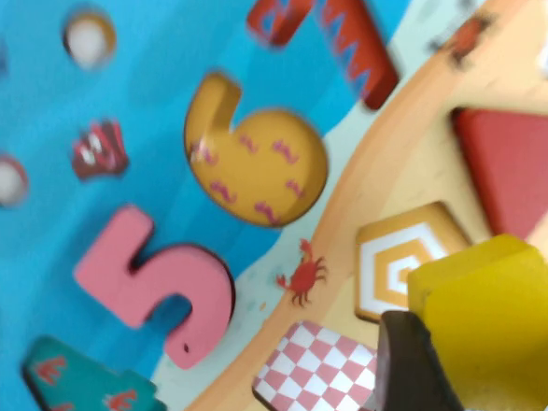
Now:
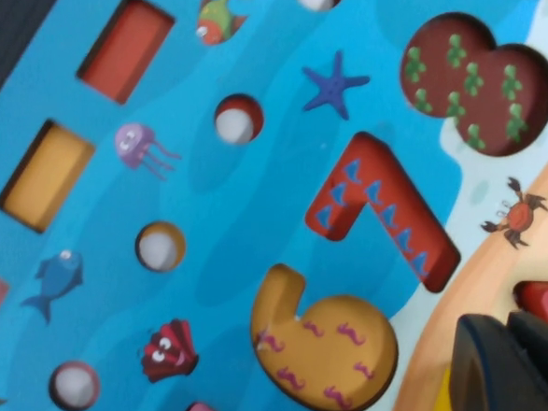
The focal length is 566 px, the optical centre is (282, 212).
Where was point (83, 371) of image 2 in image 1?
[11, 166]
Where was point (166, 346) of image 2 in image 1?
[97, 147]
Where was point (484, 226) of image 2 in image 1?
[429, 45]
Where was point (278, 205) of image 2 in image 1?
[217, 5]
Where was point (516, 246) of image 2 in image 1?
[458, 69]
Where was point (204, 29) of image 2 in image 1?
out of view
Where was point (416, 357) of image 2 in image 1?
[347, 174]
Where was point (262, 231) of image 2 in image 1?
[199, 33]
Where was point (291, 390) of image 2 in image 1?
[223, 203]
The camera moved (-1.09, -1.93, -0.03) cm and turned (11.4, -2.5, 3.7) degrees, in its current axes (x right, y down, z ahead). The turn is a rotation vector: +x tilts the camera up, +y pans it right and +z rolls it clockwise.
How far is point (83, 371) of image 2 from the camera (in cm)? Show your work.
Same point in image 1: (11, 166)
Lens distortion: small
Corrected for the turn = (11, 166) rotated by (-11.4, 2.5, -3.7) degrees = (40, 295)
Parallax in y = 295 − 371 = -76 px
Pixels from centre = 295 − 212 = 83 px
Depth = (focal length × move down − pixels from centre × move ahead) ÷ parallax = (566 × (-1.93) − 83 × (-0.03)) ÷ (-76) = (-1092.38 − (-2.49)) ÷ (-76) = -1089.89 ÷ (-76) = 14.3 cm
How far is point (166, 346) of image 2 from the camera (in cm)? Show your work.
Same point in image 1: (97, 147)
Lens distortion: small
Corrected for the turn = (97, 147) rotated by (-11.4, 2.5, -3.7) degrees = (124, 271)
Parallax in y = 271 − 346 = -75 px
Pixels from centre = 271 − 212 = 59 px
Depth = (focal length × move down − pixels from centre × move ahead) ÷ parallax = (566 × (-1.93) − 59 × (-0.03)) ÷ (-75) = (-1092.38 − (-1.77)) ÷ (-75) = -1090.61 ÷ (-75) = 14.5 cm
